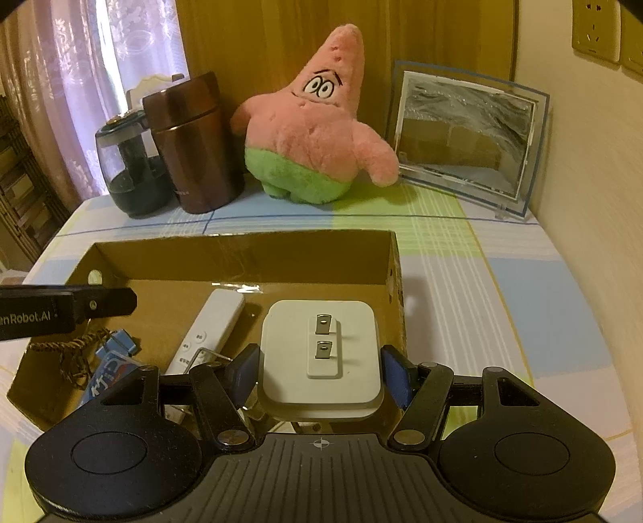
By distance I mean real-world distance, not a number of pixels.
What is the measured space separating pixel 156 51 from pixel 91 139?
63.4cm

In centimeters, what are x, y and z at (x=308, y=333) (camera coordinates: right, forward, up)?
(-0.5, 12.7, -2.4)

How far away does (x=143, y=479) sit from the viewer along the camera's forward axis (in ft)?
0.127

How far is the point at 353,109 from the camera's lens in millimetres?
334

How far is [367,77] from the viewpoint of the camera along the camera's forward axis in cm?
35.7

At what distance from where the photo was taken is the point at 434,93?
1.065 feet

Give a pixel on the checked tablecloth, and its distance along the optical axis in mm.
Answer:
(522,290), 261 mm

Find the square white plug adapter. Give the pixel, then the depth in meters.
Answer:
[320, 354], 0.119 meters

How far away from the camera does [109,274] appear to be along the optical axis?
12.03 inches

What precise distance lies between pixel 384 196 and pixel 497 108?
20.0 cm

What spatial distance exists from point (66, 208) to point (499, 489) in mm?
2392

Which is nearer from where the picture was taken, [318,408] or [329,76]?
[318,408]

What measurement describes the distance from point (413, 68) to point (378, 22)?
8.4cm

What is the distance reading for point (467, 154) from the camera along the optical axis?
34.1 cm

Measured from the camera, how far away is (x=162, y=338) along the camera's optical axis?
0.259 metres

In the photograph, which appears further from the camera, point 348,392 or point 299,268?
point 299,268

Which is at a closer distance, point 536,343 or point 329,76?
point 536,343

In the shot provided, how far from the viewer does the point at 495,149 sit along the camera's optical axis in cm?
31.6

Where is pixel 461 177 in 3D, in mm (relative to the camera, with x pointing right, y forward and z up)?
(189, 360, 135)
